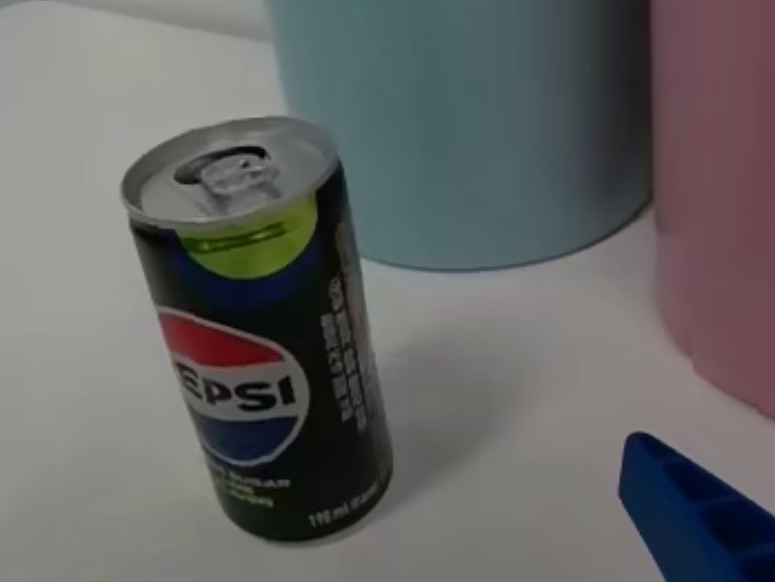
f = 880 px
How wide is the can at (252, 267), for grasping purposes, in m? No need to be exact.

0.05 m

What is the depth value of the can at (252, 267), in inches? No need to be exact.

7 in

